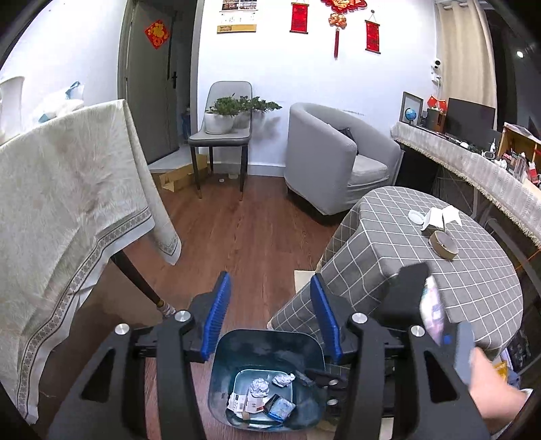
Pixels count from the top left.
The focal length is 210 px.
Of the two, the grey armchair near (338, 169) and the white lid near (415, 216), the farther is the grey armchair.
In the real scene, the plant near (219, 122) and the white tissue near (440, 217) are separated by 131 cm, point to point.
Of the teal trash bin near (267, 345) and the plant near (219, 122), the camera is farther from the plant.
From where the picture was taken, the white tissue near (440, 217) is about 30 cm away.
